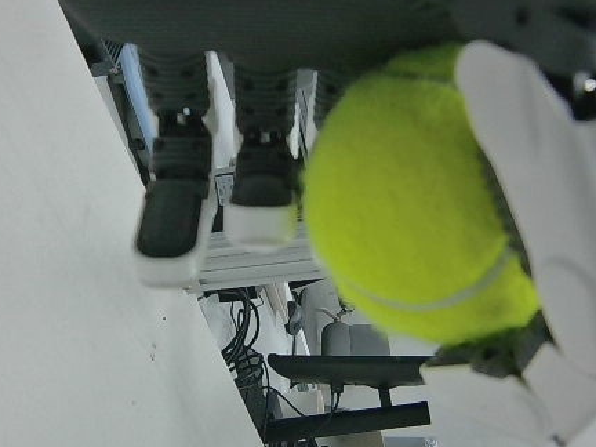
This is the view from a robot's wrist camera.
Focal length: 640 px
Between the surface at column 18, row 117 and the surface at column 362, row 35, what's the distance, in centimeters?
41.1 cm.

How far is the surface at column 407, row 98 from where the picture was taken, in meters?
0.100 m.

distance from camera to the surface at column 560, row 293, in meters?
0.086 m.

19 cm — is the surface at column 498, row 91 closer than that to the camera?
Yes.

